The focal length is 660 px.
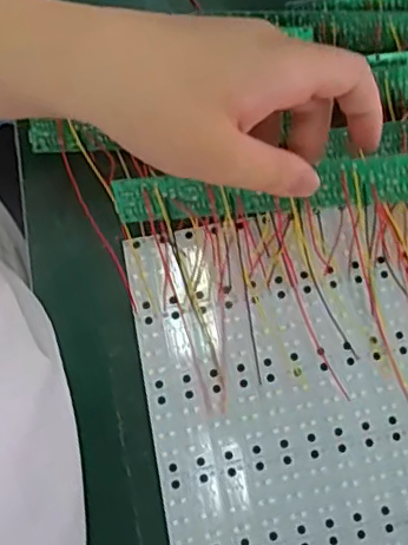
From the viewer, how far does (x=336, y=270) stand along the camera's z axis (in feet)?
1.301

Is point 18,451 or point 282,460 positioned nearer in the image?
point 18,451

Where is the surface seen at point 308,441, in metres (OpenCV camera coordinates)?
(0.060, 0.095, 0.385)

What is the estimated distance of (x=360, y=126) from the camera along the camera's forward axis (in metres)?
0.325

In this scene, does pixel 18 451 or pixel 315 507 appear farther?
pixel 315 507

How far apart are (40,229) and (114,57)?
0.482 ft

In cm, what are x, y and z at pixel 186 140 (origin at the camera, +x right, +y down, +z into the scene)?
(-0.8, -6.0, 29.8)

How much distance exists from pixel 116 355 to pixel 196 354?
2.04 inches

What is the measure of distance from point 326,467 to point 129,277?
0.157 metres

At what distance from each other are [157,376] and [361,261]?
139mm

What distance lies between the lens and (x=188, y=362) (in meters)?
0.393

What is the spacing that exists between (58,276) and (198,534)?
16.8cm

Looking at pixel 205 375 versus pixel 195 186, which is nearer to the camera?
pixel 195 186

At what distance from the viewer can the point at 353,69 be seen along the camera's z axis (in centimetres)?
30.0

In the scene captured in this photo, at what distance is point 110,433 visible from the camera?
0.407 meters

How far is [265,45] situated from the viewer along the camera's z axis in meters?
0.293

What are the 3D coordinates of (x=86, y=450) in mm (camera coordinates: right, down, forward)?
(-68, 103, 406)

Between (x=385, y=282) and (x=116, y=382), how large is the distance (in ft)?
0.567

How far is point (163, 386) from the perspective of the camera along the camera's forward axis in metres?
0.391

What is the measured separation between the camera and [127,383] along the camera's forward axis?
1.343 ft

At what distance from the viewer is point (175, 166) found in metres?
0.304
